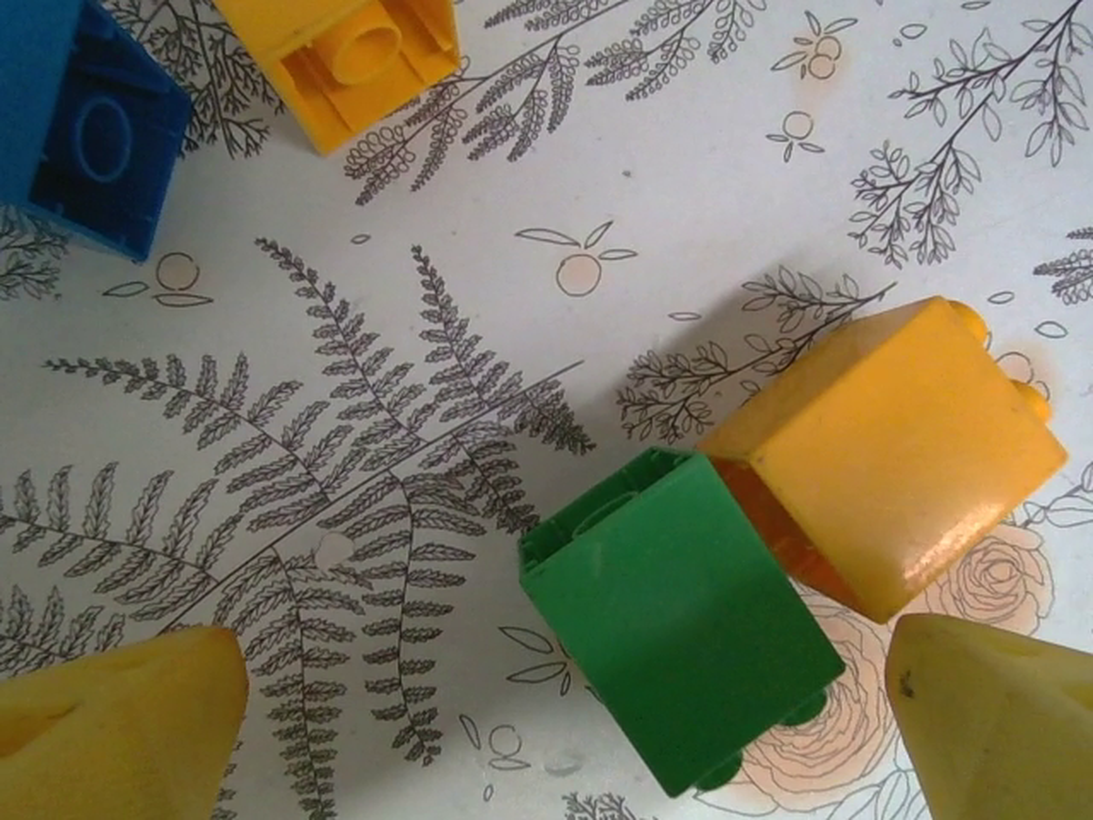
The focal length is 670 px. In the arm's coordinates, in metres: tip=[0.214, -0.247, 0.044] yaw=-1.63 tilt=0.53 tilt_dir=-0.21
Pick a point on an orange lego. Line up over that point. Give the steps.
Orange lego: at (344, 60)
Where the gripper would land: (564, 654)
Gap right in the picture ~ -0.032 m
Gap up in the picture ~ 0.090 m
Picture right, in the arm's axes = (cos(yaw), sin(yaw)) = (cos(-1.63), sin(-1.63)) = (-0.059, -0.998)
Picture up, in the arm's axes = (-sin(yaw), cos(yaw)) = (0.998, -0.059)
Move = gap right * picture right + gap up * picture up = -0.032 * (-0.059, -0.998) + 0.090 * (0.998, -0.059) = (0.092, 0.027) m
Target = tip + move = (0.214, -0.247) + (0.092, 0.027) = (0.306, -0.220) m
Length of the move = sqrt(0.092**2 + 0.027**2) = 0.096 m
Already lined up (within 0.02 m)? 0.096 >= 0.02, so no
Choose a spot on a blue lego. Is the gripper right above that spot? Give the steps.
Blue lego: at (93, 123)
Where the gripper would land: (564, 654)
Gap right in the picture ~ -0.072 m
Gap up in the picture ~ 0.081 m
Picture right, in the arm's axes = (cos(yaw), sin(yaw)) = (cos(-1.63), sin(-1.63)) = (-0.059, -0.998)
Picture up, in the arm's axes = (-sin(yaw), cos(yaw)) = (0.998, -0.059)
Move = gap right * picture right + gap up * picture up = -0.072 * (-0.059, -0.998) + 0.081 * (0.998, -0.059) = (0.085, 0.067) m
Target = tip + move = (0.214, -0.247) + (0.085, 0.067) = (0.299, -0.180) m
Length of the move = sqrt(0.085**2 + 0.067**2) = 0.108 m
Lined up (within 0.02 m)? 0.108 >= 0.02, so no
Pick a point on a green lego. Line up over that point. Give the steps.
Green lego: at (661, 593)
Where the gripper would land: (564, 654)
Gap right in the picture ~ 0.014 m
Gap up in the picture ~ 0.008 m
Picture right, in the arm's axes = (cos(yaw), sin(yaw)) = (cos(-1.63), sin(-1.63)) = (-0.059, -0.998)
Picture up, in the arm's axes = (-sin(yaw), cos(yaw)) = (0.998, -0.059)
Move = gap right * picture right + gap up * picture up = 0.014 * (-0.059, -0.998) + 0.008 * (0.998, -0.059) = (0.007, -0.014) m
Target = tip + move = (0.214, -0.247) + (0.007, -0.014) = (0.221, -0.261) m
Length of the move = sqrt(0.007**2 + (-0.014)**2) = 0.016 m
Already lined up (within 0.02 m)? 0.016 < 0.02, so yes
